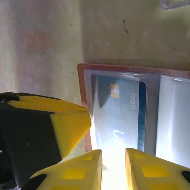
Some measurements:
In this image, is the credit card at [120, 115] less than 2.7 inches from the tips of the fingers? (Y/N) Y
